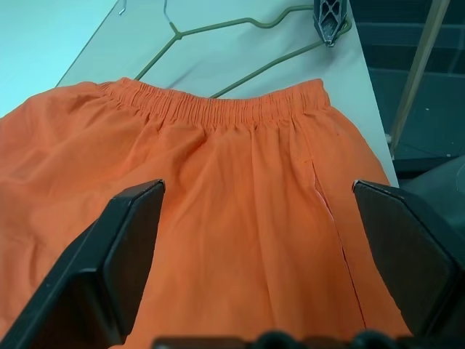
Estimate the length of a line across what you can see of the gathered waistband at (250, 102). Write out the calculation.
Actual size ≈ 19.3 cm
Edges: (119, 101), (328, 103)
Apparent size = √((328 - 119)² + (103 - 101)²) = 209 px
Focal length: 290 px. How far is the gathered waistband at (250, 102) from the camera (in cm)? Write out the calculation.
Depth = focal length × actual size / apparent size = 290 × 19.3 / 209 = 26.8 cm
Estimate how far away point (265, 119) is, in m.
0.248
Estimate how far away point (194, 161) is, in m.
0.235
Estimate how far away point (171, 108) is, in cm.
26.5
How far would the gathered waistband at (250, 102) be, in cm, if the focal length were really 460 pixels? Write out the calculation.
Depth = focal length × actual size / apparent size = 460 × 19.3 / 209 = 42.5 cm
